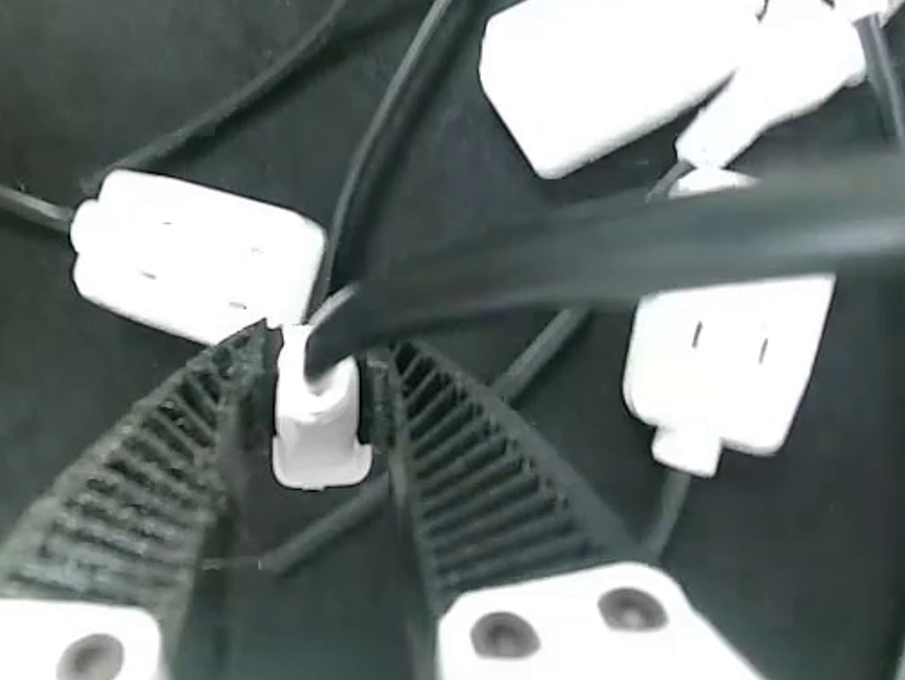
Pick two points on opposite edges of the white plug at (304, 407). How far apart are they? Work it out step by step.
Actual size ≈ 1.2 cm
Opposite edges: (275, 407), (358, 407)
Apparent size = 358 - 275 = 83 px
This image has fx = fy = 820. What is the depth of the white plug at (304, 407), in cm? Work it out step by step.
Distance = focal length · actual size / apparent size = 820 · 1.2 / 83 = 11.9 cm
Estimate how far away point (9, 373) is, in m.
0.20
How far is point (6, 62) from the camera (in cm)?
20.6
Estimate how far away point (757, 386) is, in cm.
15.1
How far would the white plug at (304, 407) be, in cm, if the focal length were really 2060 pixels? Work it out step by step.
Distance = focal length · actual size / apparent size = 2060 · 1.2 / 83 = 29.8 cm
